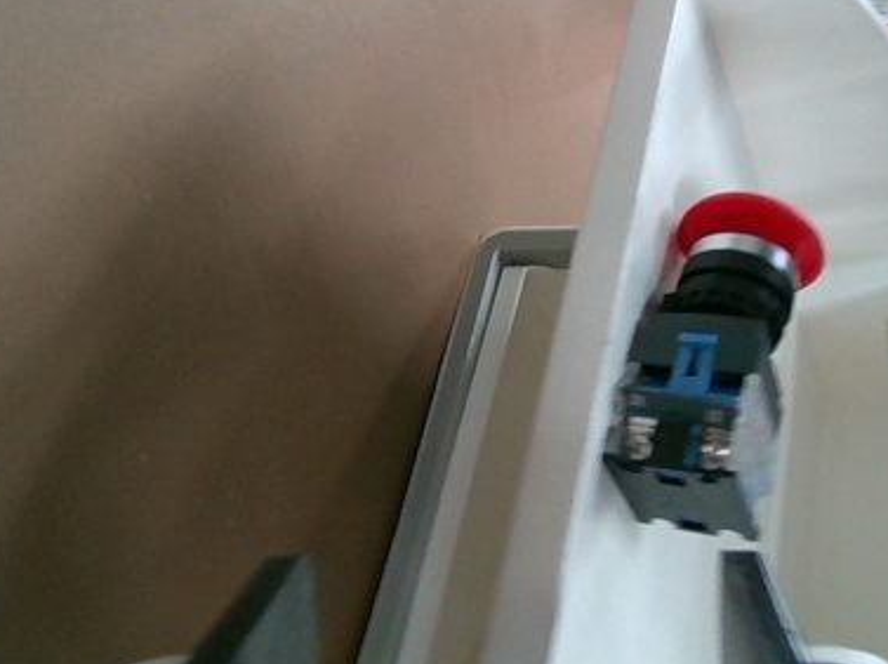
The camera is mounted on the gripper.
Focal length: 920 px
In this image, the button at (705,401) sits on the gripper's right.
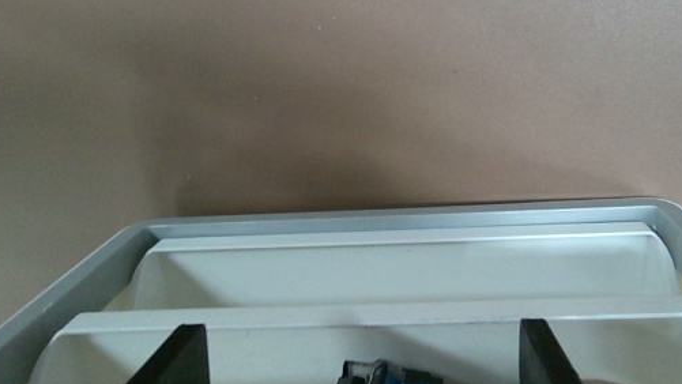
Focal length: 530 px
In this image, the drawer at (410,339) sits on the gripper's right.
